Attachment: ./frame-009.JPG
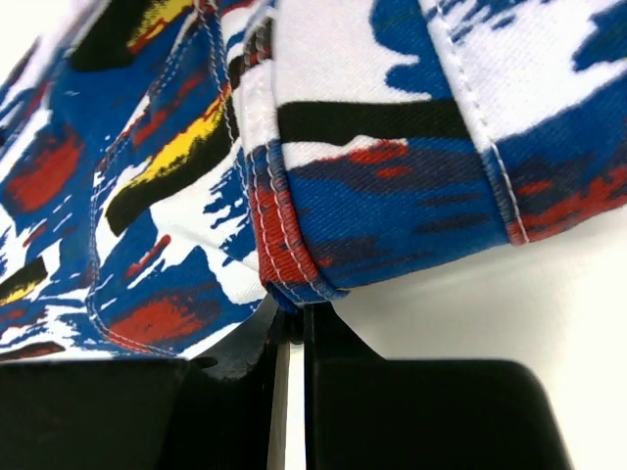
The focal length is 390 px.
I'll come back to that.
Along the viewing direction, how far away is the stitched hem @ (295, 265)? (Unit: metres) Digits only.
0.098

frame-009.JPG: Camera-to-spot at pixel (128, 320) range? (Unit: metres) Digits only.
0.178

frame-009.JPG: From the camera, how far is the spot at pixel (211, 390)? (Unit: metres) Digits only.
0.042

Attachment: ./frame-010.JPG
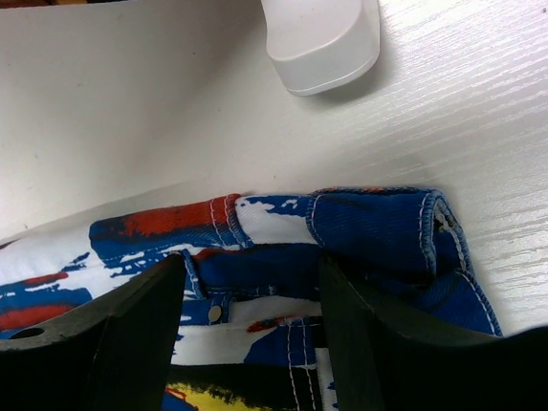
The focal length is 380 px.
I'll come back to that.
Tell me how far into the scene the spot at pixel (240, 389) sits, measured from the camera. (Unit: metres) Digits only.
0.154

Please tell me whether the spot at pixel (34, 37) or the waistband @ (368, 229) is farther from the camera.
spot at pixel (34, 37)

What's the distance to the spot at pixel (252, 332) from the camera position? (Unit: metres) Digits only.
0.155

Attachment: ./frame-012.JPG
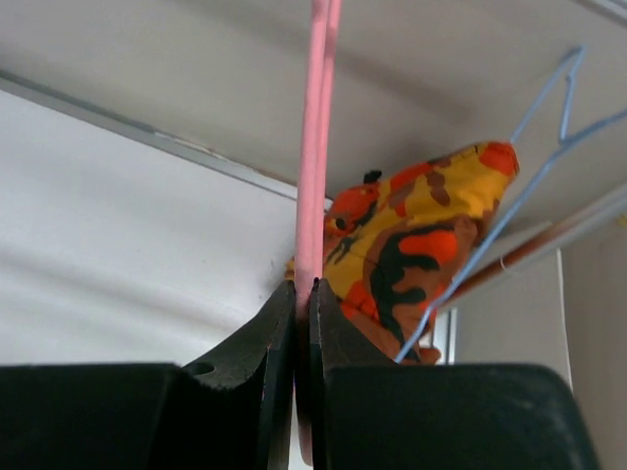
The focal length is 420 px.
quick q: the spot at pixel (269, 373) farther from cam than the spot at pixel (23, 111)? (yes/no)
no

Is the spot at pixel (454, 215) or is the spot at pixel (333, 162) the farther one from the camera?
spot at pixel (333, 162)

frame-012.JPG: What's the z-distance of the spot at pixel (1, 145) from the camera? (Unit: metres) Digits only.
0.560

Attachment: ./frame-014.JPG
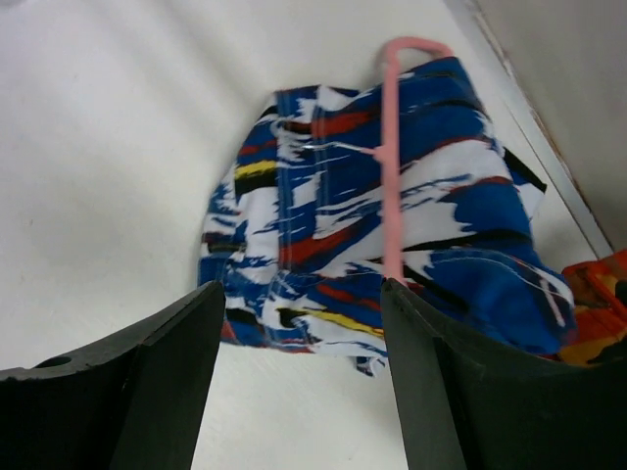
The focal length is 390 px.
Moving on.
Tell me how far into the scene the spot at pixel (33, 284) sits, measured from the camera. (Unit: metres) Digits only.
0.337

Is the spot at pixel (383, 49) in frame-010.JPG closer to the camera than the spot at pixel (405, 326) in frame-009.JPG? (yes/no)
yes

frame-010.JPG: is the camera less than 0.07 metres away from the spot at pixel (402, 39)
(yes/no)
no

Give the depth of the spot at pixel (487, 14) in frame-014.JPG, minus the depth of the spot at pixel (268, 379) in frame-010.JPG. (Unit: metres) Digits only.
0.261

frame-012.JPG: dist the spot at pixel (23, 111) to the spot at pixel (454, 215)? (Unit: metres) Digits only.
0.597

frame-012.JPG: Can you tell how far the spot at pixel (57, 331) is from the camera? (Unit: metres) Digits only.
0.491

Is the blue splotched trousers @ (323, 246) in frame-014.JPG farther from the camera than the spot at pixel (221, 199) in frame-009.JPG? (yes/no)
yes

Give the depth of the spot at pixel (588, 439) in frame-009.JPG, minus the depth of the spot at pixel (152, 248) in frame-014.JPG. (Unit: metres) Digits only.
-0.196

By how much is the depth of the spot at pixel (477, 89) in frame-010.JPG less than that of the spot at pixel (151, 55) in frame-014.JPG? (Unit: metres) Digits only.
0.223

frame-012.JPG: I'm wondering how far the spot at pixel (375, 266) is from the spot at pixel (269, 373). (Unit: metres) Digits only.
0.335

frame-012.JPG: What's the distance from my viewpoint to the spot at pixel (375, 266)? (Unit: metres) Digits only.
0.397

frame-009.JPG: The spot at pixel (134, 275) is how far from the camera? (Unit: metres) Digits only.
0.169

